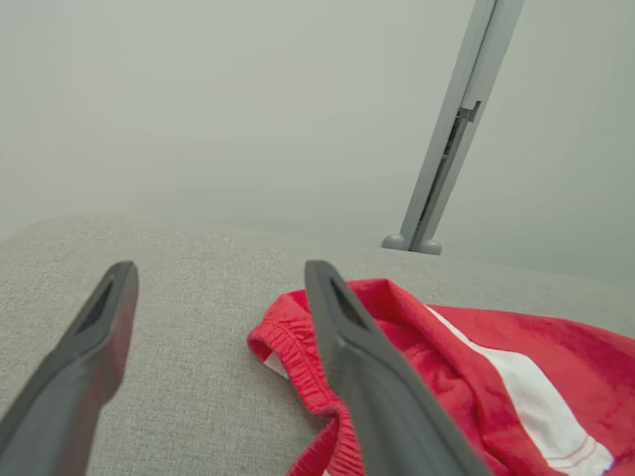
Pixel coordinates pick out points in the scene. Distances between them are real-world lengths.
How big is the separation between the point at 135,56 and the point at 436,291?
2.024 feet

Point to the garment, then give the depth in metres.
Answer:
(626, 397), 0.279 metres

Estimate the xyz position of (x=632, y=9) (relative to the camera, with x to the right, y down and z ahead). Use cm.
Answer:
(47.9, -35.2, 72.6)

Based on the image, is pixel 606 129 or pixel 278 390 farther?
pixel 606 129

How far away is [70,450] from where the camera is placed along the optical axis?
2.24 inches

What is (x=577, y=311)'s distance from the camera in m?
0.455

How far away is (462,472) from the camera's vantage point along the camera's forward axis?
0.059m

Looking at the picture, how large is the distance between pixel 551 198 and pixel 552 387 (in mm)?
677

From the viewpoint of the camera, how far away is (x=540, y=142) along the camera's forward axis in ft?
2.662

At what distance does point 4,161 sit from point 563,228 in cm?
110.2

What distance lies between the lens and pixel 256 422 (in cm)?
24.7

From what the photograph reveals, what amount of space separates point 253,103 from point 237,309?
0.504m

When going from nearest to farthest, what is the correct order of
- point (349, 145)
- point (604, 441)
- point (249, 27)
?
1. point (604, 441)
2. point (249, 27)
3. point (349, 145)

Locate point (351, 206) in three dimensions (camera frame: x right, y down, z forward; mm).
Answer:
(64, -62, 842)

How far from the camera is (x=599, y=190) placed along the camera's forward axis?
85.9cm

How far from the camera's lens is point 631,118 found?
80.3cm

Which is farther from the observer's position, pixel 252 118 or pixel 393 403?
pixel 252 118

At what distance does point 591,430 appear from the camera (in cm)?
26.2
